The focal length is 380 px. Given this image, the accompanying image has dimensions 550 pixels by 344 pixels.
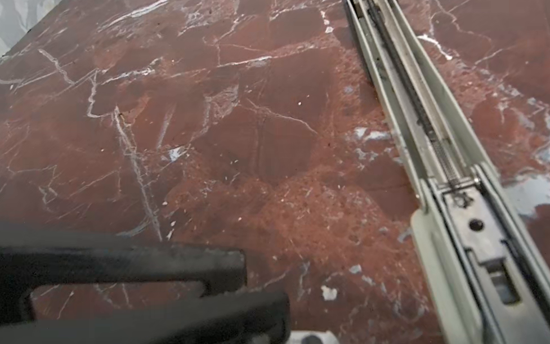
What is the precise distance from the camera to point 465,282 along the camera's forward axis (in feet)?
0.326

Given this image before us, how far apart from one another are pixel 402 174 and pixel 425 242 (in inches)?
1.39

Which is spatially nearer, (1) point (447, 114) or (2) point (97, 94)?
(1) point (447, 114)

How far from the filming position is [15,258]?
0.095 meters

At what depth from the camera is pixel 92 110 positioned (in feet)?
0.966

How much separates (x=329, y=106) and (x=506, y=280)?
0.391ft

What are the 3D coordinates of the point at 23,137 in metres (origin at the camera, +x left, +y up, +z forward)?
(0.205, 0.027, 0.311)

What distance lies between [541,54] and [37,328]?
20.3cm

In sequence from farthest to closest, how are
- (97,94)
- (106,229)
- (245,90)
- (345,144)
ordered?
(97,94), (245,90), (106,229), (345,144)

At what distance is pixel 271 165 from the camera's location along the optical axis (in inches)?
7.48

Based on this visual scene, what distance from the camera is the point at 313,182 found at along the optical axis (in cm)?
17.4

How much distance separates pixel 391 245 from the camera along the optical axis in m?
0.144

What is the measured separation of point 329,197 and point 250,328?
79mm

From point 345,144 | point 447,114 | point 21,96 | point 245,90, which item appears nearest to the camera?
point 447,114

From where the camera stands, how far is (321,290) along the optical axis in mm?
145

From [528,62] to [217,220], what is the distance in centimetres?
15.7

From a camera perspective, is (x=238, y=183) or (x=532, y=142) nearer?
(x=532, y=142)

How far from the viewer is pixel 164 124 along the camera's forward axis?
0.809ft

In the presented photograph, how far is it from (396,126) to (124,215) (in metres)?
0.149

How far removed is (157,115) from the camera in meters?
0.255

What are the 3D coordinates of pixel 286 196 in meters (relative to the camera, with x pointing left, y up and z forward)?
(-0.005, -0.010, 0.176)

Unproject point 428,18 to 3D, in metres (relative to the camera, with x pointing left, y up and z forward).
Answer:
(-0.087, 0.082, 0.209)

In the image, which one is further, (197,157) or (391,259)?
(197,157)
